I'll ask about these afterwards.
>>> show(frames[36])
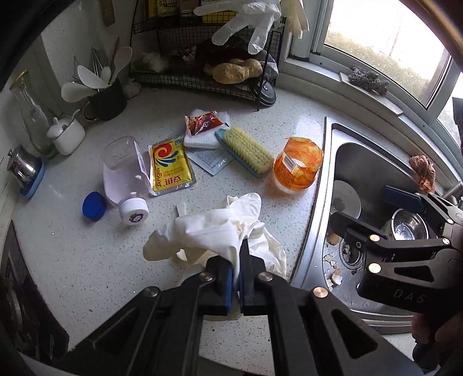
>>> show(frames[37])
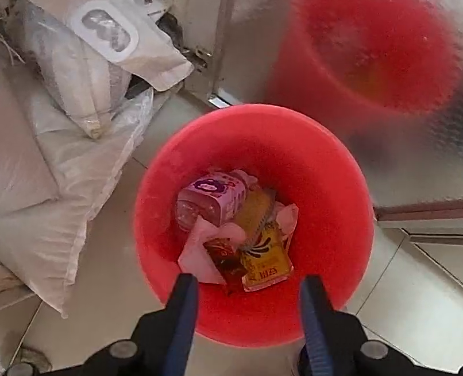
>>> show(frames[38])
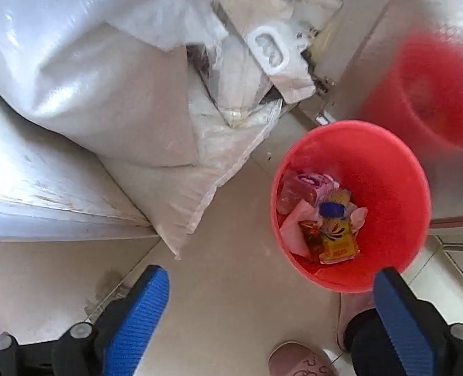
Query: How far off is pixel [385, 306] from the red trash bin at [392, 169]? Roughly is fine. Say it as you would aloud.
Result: Three hundred seventy-two millimetres
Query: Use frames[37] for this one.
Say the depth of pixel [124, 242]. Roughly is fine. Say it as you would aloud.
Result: Five hundred nineteen millimetres
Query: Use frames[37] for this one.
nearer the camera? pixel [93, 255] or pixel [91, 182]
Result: Pixel [91, 182]
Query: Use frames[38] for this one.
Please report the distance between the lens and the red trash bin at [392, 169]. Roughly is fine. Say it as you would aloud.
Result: Four hundred four millimetres
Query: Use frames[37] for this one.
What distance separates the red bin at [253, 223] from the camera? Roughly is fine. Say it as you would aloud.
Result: Four hundred seventy-four millimetres
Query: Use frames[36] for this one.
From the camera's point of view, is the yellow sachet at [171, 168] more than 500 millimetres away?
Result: Nope
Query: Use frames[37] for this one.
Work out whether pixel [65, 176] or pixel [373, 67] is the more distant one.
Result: Pixel [65, 176]
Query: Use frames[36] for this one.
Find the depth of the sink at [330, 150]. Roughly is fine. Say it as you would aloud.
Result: Two hundred ninety-five millimetres
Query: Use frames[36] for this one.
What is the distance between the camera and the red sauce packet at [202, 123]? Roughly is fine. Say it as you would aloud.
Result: Two hundred eighty-three millimetres
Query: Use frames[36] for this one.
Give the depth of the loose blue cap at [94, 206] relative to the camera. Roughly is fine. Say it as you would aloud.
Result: Two hundred five millimetres
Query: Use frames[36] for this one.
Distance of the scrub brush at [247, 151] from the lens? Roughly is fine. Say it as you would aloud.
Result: Two hundred forty-six millimetres
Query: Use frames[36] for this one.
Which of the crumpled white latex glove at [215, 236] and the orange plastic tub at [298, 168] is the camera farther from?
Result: The orange plastic tub
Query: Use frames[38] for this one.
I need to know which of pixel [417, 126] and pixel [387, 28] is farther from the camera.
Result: Pixel [417, 126]
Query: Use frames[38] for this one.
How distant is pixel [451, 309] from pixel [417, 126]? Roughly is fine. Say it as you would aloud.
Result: Four hundred eighty-four millimetres
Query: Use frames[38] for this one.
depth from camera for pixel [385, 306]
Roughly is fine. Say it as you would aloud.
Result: Eighty-nine millimetres
